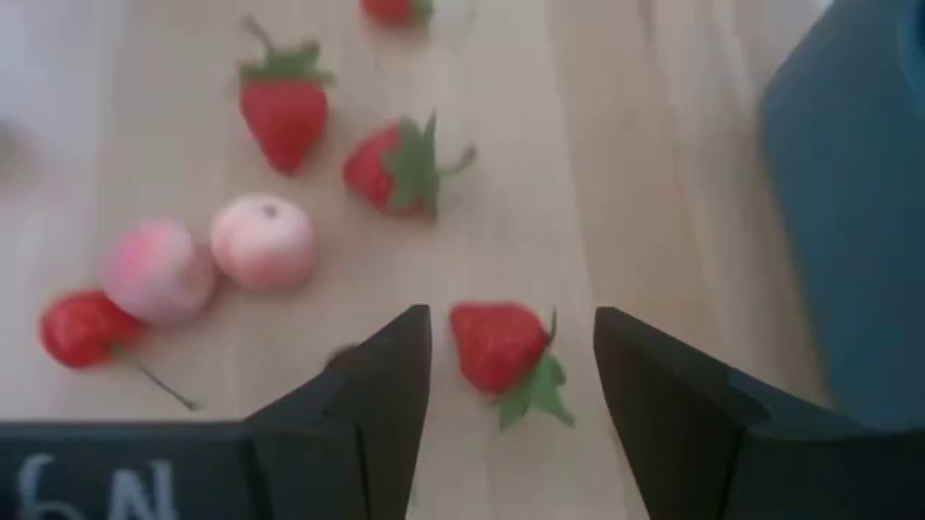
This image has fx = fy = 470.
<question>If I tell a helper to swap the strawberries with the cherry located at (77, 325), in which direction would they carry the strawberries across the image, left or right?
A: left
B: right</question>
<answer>A</answer>
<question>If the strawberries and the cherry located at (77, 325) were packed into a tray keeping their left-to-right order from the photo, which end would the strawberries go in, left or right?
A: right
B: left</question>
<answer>A</answer>
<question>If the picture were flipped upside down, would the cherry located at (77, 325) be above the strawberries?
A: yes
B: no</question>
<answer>A</answer>
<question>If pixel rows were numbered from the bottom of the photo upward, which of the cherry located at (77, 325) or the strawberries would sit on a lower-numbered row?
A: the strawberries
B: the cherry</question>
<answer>B</answer>
